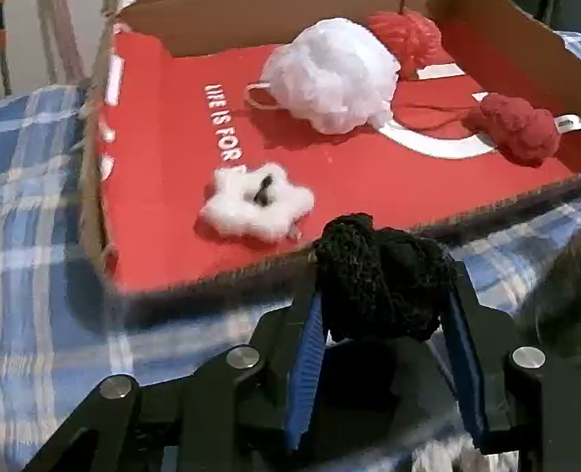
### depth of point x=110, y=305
8.6in.

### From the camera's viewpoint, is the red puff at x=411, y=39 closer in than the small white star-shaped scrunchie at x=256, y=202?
Nope.

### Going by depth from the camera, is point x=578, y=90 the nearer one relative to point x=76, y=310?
Nope.

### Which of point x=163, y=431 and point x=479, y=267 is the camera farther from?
Point x=479, y=267.

